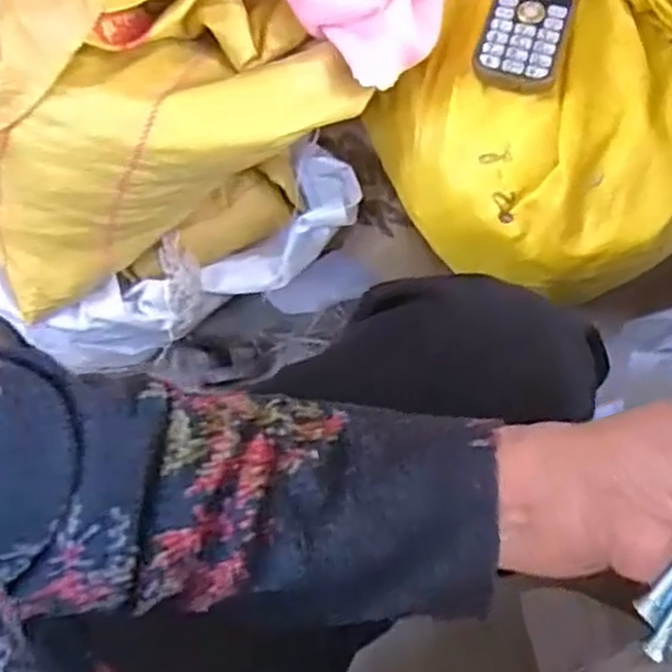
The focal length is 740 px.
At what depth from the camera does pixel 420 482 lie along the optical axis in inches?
12.26

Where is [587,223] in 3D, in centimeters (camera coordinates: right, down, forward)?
(17.0, -7.6, 47.2)

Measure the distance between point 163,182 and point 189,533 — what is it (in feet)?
0.84

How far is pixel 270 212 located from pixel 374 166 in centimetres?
9.4

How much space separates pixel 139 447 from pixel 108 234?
261mm

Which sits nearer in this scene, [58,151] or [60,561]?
[60,561]

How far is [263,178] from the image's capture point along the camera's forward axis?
23.68 inches

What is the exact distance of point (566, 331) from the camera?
0.41 metres

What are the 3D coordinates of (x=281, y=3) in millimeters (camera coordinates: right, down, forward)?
(-37, -228, 487)

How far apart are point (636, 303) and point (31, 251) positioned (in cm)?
46.7

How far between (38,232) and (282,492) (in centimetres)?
32.9

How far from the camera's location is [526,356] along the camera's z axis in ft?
1.39

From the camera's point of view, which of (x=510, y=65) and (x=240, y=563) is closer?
(x=240, y=563)

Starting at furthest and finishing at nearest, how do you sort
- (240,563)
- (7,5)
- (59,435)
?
1. (7,5)
2. (240,563)
3. (59,435)

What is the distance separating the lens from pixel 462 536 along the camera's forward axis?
0.32 metres

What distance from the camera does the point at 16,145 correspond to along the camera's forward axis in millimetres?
497

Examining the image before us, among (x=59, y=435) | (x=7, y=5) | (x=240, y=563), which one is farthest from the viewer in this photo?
(x=7, y=5)

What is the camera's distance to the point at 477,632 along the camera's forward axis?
0.74 m

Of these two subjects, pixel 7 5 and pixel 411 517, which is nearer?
pixel 411 517

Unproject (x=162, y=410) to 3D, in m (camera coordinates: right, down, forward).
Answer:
(-0.073, 0.029, 0.350)

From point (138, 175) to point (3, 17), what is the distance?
0.12 metres

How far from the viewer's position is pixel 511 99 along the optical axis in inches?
18.93

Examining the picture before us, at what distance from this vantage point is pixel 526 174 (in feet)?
1.54
